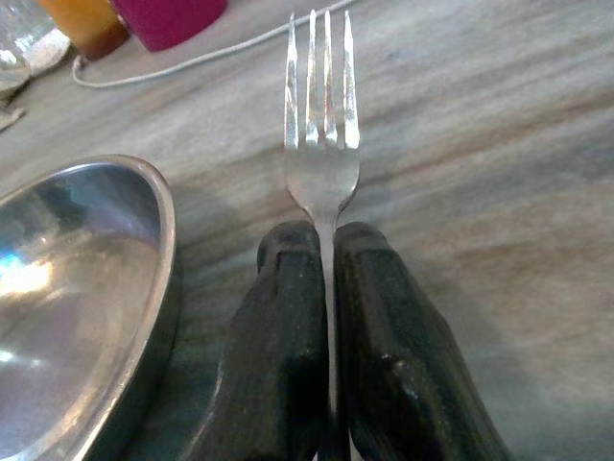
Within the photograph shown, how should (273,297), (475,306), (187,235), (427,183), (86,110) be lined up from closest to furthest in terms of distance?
(273,297) → (475,306) → (427,183) → (187,235) → (86,110)

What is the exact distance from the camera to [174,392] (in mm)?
108

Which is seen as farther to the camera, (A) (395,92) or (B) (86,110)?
(B) (86,110)

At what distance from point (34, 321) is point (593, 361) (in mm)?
178

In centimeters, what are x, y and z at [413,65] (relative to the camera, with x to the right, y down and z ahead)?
(4.3, -6.6, 16.2)

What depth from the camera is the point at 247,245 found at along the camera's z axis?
13.2 cm

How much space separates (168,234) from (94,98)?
0.268 m

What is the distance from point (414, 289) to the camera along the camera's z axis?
7.8 centimetres

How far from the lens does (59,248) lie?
163 millimetres

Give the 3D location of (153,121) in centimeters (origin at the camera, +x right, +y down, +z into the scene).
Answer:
(-9.5, -6.2, 23.5)

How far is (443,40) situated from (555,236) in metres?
0.107

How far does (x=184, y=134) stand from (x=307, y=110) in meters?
0.083

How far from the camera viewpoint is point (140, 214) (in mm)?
150

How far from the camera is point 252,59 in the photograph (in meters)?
0.235

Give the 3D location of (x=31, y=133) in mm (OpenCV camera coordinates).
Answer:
(-232, -75, 323)

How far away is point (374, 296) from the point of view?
2.74 inches

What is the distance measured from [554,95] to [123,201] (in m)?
0.156

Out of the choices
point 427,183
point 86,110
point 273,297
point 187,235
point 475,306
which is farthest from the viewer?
point 86,110

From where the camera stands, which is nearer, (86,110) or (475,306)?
(475,306)

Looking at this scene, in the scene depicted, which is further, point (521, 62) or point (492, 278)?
point (521, 62)

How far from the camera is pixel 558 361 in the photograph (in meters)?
0.079

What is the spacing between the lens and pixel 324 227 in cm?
12.1

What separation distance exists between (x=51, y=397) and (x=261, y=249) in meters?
0.089
